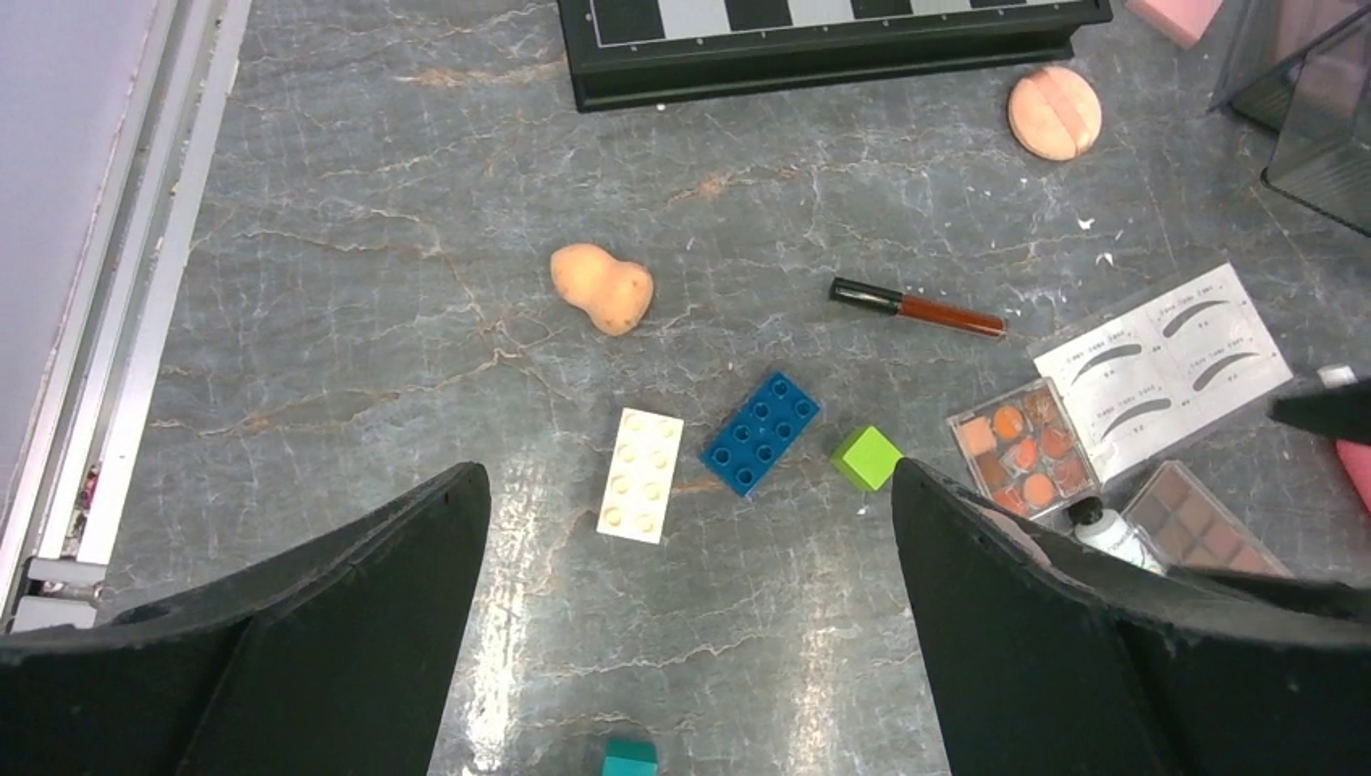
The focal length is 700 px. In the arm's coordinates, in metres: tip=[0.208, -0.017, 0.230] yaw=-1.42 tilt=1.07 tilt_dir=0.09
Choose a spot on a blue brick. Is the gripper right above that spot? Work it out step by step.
Blue brick: at (763, 429)
Where the gripper would land: (648, 501)
Offset right in the image ≈ 0.061 m
Offset up in the image ≈ 0.038 m
Image right, in the arm's axes = (cos(yaw), sin(yaw)) = (cos(-1.42), sin(-1.42)) = (0.150, -0.989)
Image up, in the arm's axes = (-sin(yaw), cos(yaw)) = (0.989, 0.150)
Move = offset right * image right + offset up * image up = 0.061 * (0.150, -0.989) + 0.038 * (0.989, 0.150) = (0.047, -0.055) m
Target = tip + move = (0.208, -0.017) + (0.047, -0.055) = (0.255, -0.072) m
Distance to move = sqrt(0.047^2 + (-0.055)^2) = 0.072 m
Lined up (within 0.02 m)? 0.072 >= 0.02, so no
